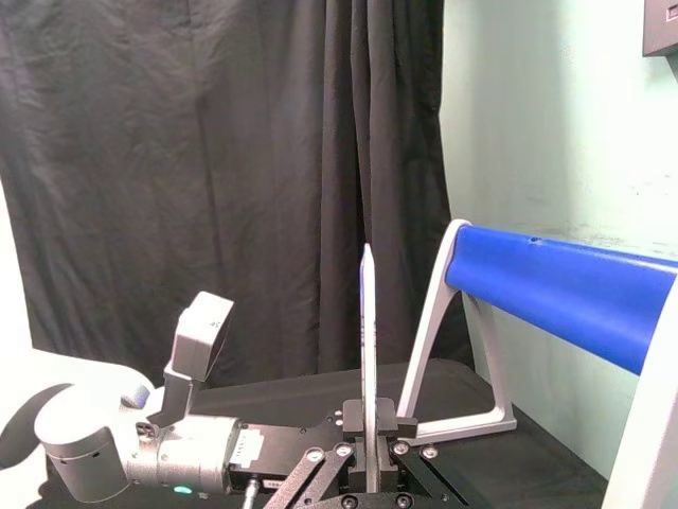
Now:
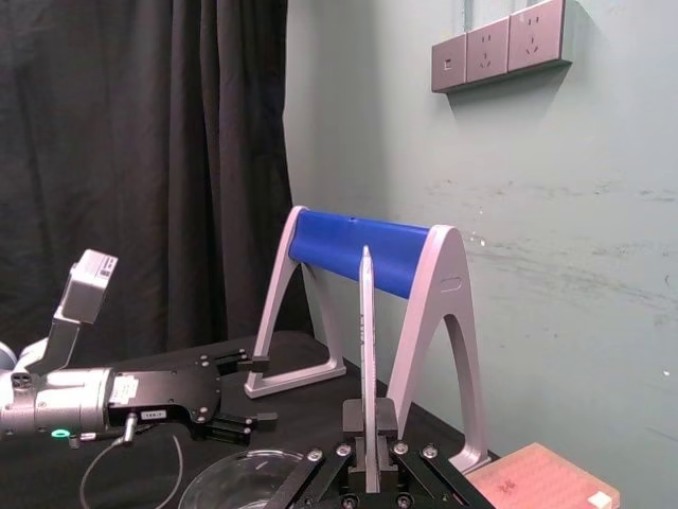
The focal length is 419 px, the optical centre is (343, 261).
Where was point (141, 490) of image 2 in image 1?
out of view
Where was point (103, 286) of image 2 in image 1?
[209, 340]
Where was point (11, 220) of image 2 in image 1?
[192, 233]
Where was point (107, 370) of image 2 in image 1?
[232, 420]
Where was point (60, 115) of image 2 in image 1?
[230, 136]
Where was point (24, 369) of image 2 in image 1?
[146, 419]
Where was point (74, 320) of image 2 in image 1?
[185, 376]
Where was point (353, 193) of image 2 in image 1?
[523, 196]
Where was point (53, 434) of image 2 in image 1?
[176, 489]
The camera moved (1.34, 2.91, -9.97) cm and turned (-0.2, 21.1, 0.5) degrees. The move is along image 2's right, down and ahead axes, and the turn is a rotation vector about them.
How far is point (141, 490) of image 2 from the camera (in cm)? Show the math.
Match in image 1: out of view, so can't triangulate
Estimated depth ≈ 42.2 cm
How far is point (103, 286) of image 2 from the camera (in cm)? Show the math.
Match in image 1: (209, 340)
Lens distortion: small
Without the rotation = (209, 340) rotated by (0.2, -21.1, -0.5) degrees = (7, 358)
Shift in x = 7 - 103 = -96 px
Pixels from centre = 7 - 343 = -336 px
Depth = (focal length · move right - pixels from centre · move ahead) / shift = (419 · 1.34 - (-336) · (-9.97)) / (-96) = (561.46 - 3349.92) / (-96) = -2788.46 / (-96) = 29.0 cm
